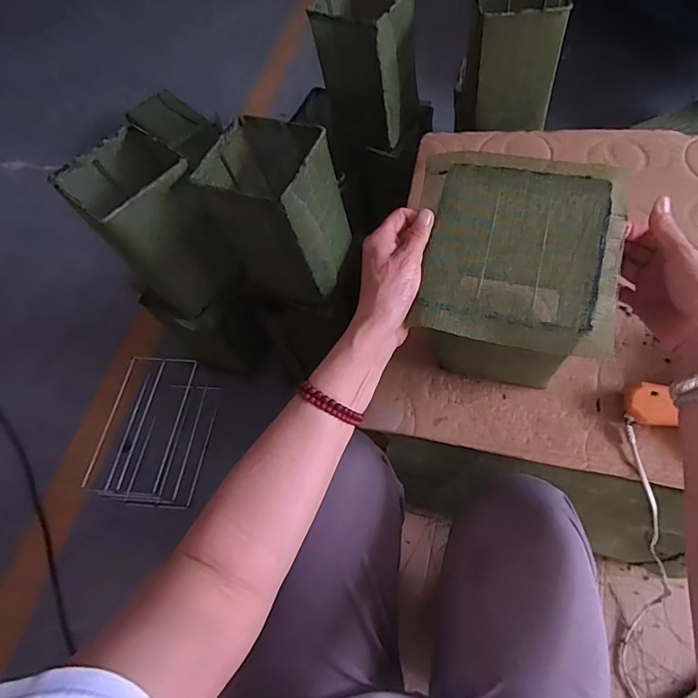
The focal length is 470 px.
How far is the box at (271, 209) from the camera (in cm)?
71.8
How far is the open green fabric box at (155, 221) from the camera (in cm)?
74.4
